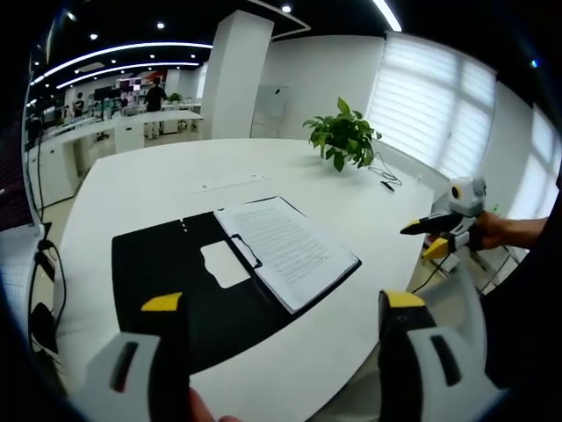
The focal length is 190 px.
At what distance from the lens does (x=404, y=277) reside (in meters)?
0.376

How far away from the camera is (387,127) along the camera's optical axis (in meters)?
1.962

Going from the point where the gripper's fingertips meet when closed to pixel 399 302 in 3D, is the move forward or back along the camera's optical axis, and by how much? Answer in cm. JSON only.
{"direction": "back", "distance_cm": 4.0}

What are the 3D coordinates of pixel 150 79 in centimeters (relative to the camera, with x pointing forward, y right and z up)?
(401.4, -472.4, 469.5)

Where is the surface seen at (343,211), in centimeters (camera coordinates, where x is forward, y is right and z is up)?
(58.9, 20.0, 0.0)

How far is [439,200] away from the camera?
0.900 metres

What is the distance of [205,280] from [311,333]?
19.6 cm

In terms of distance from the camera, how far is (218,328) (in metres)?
0.219

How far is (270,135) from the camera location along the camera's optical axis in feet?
11.334

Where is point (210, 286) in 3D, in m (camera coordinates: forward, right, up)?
(0.277, -0.122, -0.126)

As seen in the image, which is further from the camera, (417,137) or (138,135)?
(417,137)

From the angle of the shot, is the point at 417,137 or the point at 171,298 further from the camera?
the point at 417,137

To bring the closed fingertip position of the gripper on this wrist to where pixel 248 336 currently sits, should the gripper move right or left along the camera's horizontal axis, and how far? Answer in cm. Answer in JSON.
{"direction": "left", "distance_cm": 5.3}

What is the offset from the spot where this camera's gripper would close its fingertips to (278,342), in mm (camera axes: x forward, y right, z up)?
(107, -10, -133)

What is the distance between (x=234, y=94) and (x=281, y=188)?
8.415 ft

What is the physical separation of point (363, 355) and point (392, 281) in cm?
20.8

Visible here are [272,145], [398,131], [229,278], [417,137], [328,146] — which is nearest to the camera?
[229,278]

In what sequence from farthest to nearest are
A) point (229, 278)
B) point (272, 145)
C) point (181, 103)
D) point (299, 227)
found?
point (181, 103) > point (272, 145) > point (299, 227) > point (229, 278)

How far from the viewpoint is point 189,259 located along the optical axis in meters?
0.309

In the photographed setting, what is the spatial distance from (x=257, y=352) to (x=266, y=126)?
374.2 centimetres

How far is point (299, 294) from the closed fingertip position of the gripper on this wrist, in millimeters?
195

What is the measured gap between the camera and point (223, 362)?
0.178 meters

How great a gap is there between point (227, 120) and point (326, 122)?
7.435 feet

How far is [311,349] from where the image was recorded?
218mm

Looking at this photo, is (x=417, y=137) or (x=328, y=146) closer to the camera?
(x=328, y=146)

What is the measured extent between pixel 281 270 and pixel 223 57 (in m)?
2.900

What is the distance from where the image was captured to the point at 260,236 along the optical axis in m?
0.396
